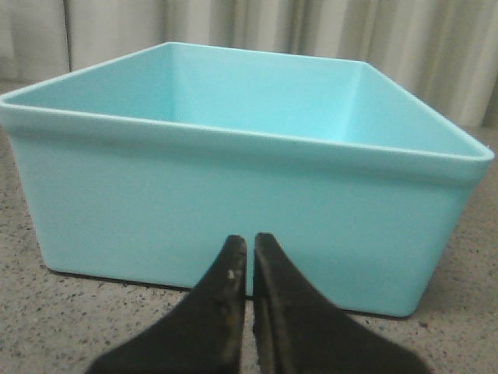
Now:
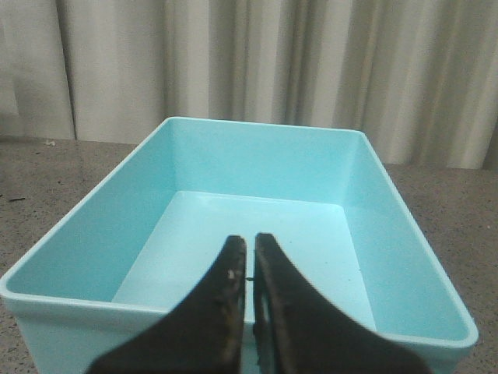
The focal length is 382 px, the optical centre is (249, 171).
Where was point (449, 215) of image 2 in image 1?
hidden
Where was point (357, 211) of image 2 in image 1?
[359, 135]
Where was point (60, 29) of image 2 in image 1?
out of view
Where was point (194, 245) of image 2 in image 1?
hidden
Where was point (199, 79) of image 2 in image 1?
[200, 22]
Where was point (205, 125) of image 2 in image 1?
[207, 51]
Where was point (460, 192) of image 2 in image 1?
hidden
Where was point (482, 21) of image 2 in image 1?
out of view
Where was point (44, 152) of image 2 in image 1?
hidden
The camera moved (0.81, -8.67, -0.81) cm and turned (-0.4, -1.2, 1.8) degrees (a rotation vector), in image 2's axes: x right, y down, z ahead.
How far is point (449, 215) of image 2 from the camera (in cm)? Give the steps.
Match in image 1: hidden, so can't triangulate
Estimated depth ≈ 48.6 cm
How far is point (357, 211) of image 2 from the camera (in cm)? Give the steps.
Match in image 1: (359, 135)
Lens distortion: small
With the camera's turn undone = (359, 135) rotated by (0.4, 1.2, -1.8) degrees = (367, 128)
Disparity in y = 128 - 211 = -83 px
Pixels from centre = 128 - 171 = -43 px
Depth = (focal length · move down - pixels from centre · move ahead) / disparity = (382 · (-8.67) - (-43) · (-0.81)) / (-83) = (-3311.94 - 34.83) / (-83) = -3346.77 / (-83) = 40.3 cm
